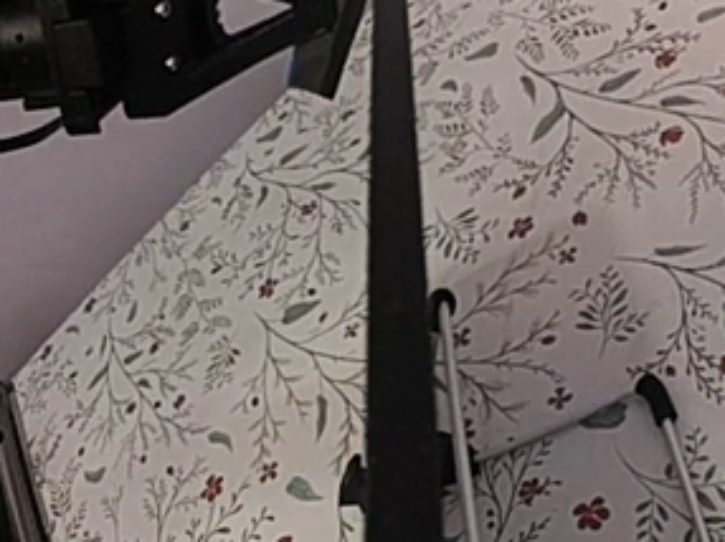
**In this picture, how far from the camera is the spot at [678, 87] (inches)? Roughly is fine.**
20 in

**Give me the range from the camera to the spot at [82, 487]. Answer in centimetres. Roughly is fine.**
61 cm

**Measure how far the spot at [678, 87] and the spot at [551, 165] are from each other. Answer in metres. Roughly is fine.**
0.09 m

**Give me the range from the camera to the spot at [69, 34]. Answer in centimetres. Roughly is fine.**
29 cm

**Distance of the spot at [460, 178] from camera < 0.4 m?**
No

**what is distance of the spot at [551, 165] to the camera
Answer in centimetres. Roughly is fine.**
53 cm

